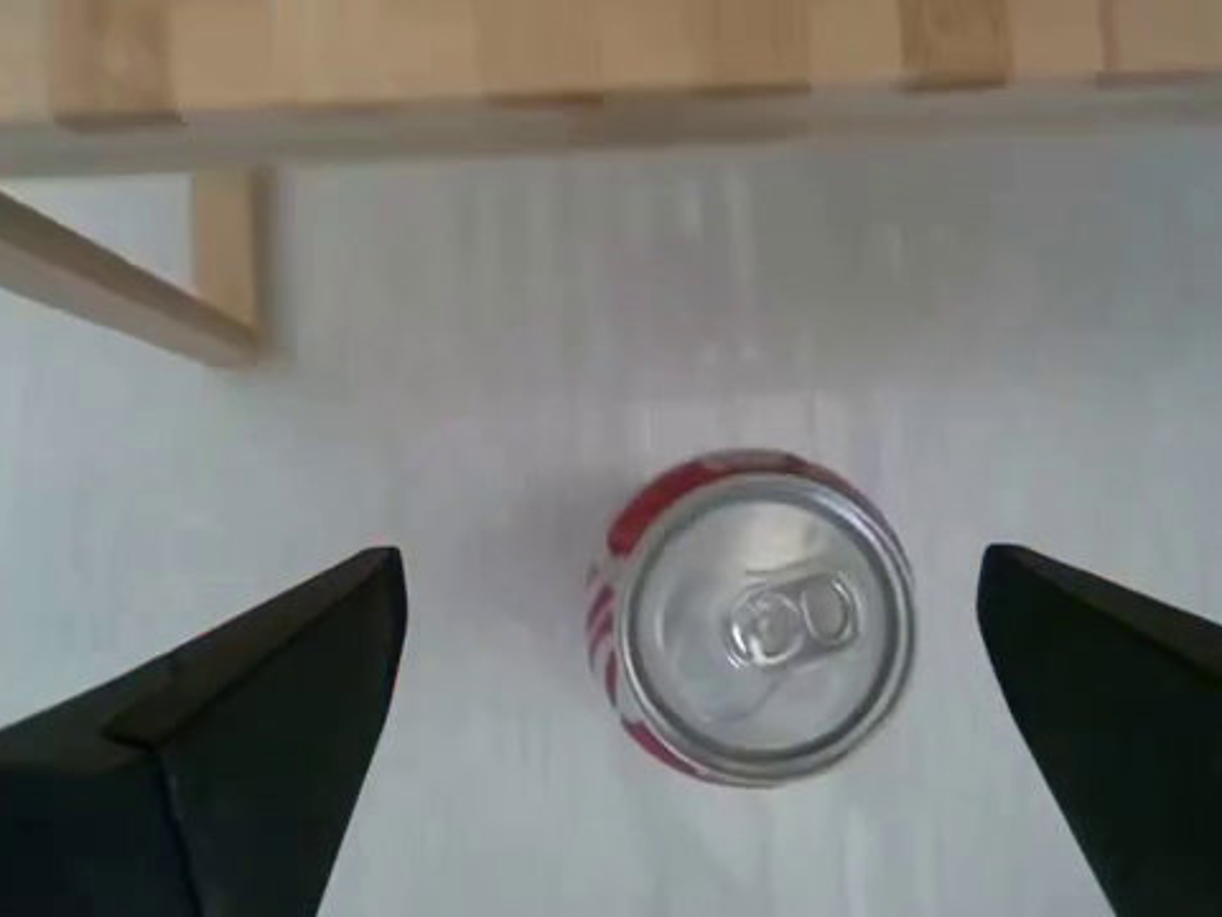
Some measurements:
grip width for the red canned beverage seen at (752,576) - 59 mm
